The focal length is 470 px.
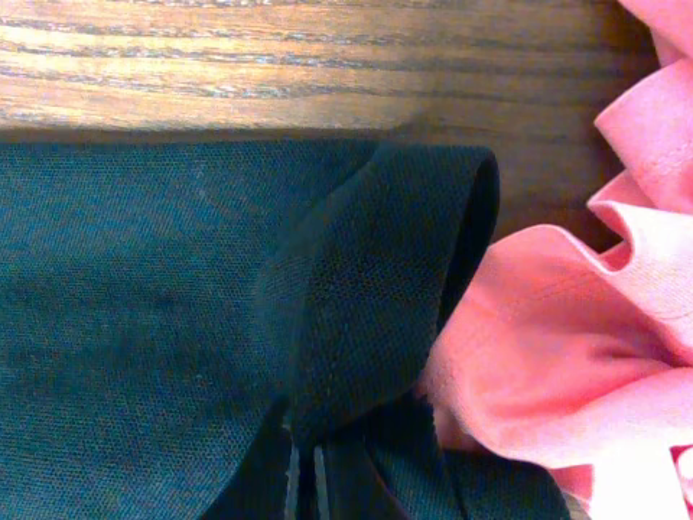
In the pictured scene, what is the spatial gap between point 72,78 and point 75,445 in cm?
9.8

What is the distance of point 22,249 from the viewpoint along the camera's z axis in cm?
12.2

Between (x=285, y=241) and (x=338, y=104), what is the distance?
0.118ft

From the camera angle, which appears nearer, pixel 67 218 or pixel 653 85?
pixel 653 85

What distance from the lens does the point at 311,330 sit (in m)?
0.08

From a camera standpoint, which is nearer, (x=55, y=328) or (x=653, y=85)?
(x=653, y=85)

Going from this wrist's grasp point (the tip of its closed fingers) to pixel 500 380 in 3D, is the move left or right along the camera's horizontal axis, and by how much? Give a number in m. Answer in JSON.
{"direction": "right", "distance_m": 0.041}

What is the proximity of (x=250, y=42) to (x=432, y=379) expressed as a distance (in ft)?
0.30

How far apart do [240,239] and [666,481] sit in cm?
11.0

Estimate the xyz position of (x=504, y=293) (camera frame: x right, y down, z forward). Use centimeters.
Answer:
(3.5, 0.8, 10.7)

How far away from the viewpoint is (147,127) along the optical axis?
0.390ft

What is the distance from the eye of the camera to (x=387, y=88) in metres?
0.11

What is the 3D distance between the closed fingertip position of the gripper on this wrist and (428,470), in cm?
2.7

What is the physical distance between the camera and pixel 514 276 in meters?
0.11

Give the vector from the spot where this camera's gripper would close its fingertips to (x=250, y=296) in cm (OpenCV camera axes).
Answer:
(-1.7, -2.5, 2.4)

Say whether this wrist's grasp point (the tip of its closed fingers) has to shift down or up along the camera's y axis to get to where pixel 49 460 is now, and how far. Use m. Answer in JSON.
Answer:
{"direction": "down", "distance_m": 0.019}

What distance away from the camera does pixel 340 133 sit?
11.6 centimetres

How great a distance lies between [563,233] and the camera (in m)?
0.10

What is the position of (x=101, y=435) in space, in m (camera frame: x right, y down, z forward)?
(-0.065, 0.047, 0.119)

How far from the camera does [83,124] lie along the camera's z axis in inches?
4.73

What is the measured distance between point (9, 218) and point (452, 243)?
0.383 feet

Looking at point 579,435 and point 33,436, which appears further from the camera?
point 33,436

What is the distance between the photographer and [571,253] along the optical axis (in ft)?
0.33

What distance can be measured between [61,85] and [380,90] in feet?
0.28

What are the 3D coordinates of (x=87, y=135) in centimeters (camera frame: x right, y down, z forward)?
(-7.0, -3.4, 12.1)
